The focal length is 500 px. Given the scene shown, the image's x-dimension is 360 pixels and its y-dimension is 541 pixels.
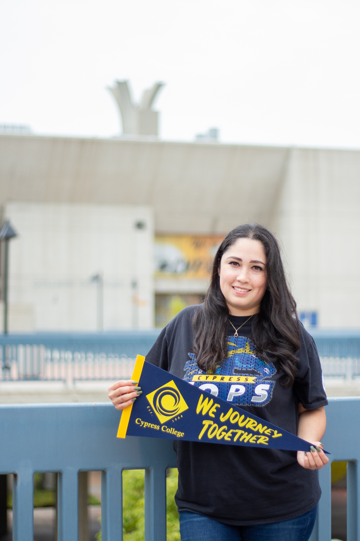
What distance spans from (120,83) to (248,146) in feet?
43.0

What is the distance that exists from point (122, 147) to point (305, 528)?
33.0 metres

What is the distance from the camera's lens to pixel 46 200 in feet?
115

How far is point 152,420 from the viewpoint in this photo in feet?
6.89

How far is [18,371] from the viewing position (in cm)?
1137

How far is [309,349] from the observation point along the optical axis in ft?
7.07

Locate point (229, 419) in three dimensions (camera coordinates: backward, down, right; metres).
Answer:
(-2.02, 0.60, 0.20)

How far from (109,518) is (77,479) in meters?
0.24

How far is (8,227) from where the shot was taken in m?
14.8

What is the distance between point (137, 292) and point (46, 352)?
24.7 metres

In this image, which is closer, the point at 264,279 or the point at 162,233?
the point at 264,279

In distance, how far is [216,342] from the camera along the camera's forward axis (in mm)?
2100

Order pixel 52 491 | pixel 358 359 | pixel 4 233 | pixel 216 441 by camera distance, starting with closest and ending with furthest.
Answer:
pixel 216 441, pixel 358 359, pixel 4 233, pixel 52 491

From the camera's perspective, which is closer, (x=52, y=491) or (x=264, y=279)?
(x=264, y=279)

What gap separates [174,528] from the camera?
7.46 meters

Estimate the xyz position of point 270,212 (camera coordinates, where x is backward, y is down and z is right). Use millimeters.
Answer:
(-38312, -4399, 6946)

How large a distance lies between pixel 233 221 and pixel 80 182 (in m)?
11.7

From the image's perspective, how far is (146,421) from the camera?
211cm

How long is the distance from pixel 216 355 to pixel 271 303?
0.36m

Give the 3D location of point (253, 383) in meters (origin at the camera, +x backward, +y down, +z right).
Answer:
(-2.06, 0.46, 0.30)

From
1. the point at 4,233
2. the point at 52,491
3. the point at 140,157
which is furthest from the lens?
the point at 140,157

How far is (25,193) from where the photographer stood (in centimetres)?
3447
